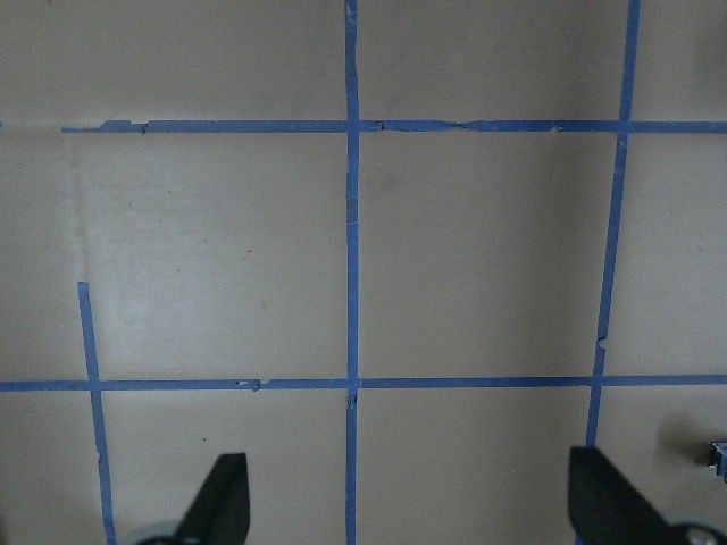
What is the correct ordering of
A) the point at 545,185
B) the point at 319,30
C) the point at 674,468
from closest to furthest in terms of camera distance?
the point at 319,30 → the point at 545,185 → the point at 674,468

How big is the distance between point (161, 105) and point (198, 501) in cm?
40.9

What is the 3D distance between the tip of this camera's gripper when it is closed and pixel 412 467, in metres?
0.399

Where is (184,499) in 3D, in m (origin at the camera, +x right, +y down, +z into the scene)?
(-0.184, 0.230, 0.536)

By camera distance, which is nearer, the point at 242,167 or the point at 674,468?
the point at 242,167

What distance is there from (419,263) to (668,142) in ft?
0.802

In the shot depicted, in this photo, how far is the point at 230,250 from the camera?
1.579 ft

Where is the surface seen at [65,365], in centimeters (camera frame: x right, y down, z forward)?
(-28.6, 8.8, 50.2)

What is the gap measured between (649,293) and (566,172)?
0.143 meters

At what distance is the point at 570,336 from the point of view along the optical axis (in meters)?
0.505

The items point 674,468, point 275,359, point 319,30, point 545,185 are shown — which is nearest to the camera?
point 319,30

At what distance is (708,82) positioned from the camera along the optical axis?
1.498 ft

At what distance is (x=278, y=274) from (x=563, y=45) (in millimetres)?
318

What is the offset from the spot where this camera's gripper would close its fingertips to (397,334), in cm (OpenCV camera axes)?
(1.8, 0.1, 34.2)

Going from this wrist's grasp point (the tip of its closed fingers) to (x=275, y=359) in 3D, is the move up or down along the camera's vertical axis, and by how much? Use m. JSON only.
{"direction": "down", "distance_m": 0.025}

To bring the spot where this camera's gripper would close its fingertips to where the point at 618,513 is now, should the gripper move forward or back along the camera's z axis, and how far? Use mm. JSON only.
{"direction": "back", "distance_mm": 44}

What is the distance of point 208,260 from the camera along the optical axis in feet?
1.583

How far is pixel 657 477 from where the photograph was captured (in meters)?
0.540

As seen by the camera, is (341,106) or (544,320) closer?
(341,106)

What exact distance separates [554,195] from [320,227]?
0.698 feet

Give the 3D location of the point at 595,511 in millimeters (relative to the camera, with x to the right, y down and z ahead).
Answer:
(56, 58, 128)

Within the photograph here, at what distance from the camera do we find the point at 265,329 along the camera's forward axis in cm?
49.8

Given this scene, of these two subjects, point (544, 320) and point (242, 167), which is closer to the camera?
point (242, 167)

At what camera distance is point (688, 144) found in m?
0.468

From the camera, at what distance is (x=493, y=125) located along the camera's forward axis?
462 millimetres

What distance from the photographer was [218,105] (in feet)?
1.488

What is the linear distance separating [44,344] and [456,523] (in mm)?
444
